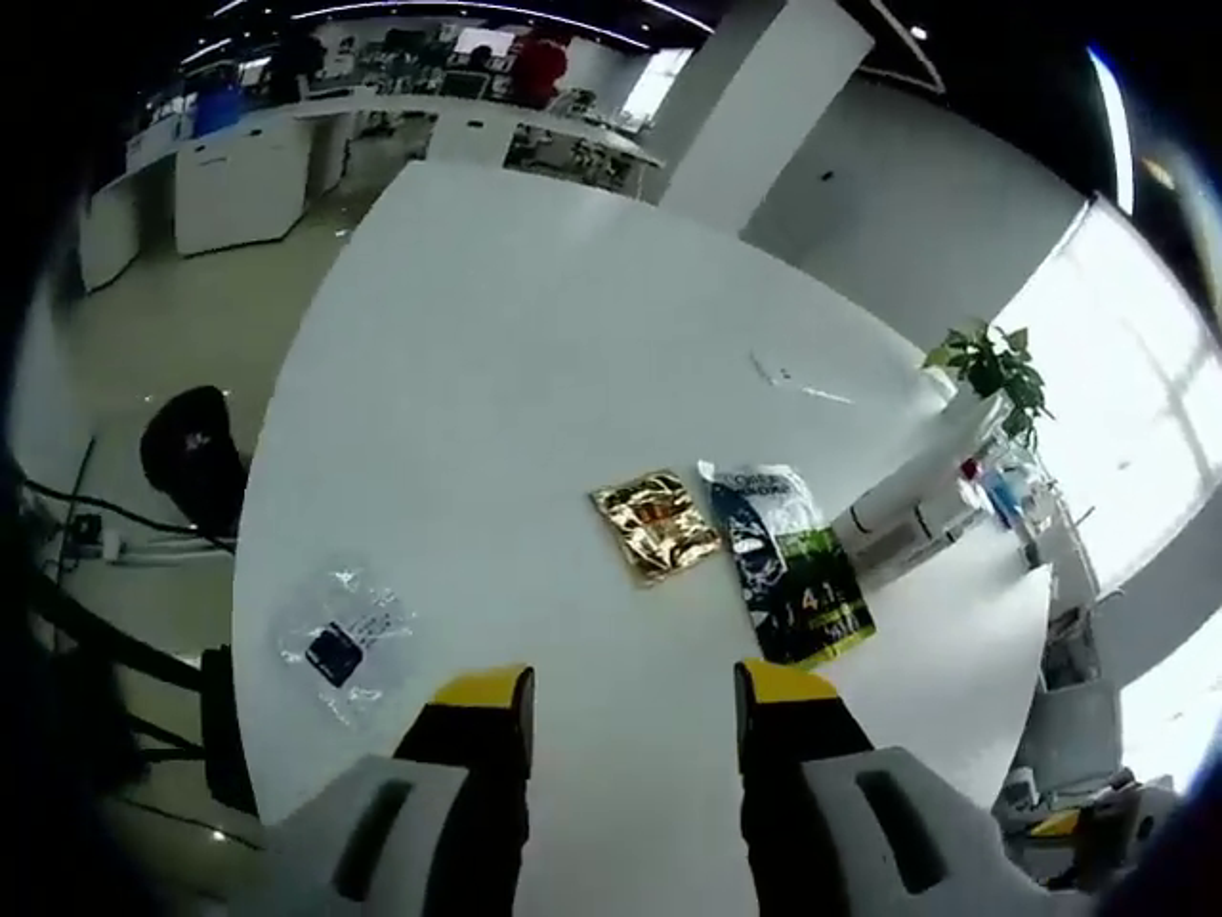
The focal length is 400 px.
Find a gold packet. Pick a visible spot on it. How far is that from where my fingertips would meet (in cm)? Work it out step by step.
Where the fingertips would meet: pixel (621, 638), depth ≈ 12.4 cm
Gold packet: pixel (653, 526), depth ≈ 23.1 cm
Ahead = object depth − fingertip depth = 23.1 − 12.4 = 10.7 cm
Right of the fingertips ≈ 1.7 cm
Down from the fingertips ≈ -2.6 cm
Straight-line distance = √(ahead² + right² + down²) = √(10.7² + 1.7² + (-2.6)²) = 11.1 cm
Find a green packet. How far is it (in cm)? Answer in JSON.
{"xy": [793, 568], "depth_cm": 25.1}
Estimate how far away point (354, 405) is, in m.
0.192
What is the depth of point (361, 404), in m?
0.195
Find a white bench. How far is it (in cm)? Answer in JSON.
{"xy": [497, 383], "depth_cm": 24.6}
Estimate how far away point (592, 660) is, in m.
0.172
